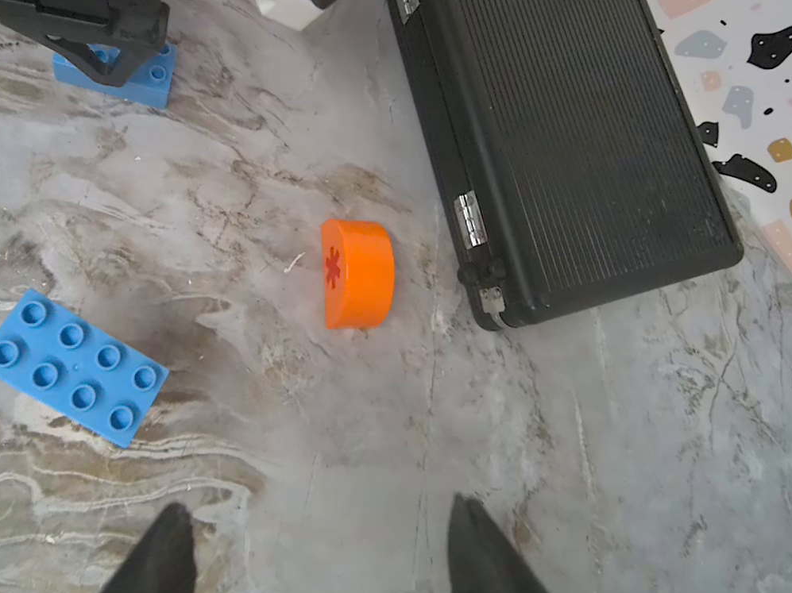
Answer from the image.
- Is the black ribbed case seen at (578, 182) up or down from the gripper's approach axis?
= down
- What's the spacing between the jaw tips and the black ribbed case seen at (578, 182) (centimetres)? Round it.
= 32
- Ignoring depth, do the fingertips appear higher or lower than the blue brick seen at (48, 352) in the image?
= lower
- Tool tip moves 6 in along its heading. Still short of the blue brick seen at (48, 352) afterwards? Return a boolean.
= false
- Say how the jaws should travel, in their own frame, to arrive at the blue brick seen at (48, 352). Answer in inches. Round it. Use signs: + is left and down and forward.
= [4, 2, 4]
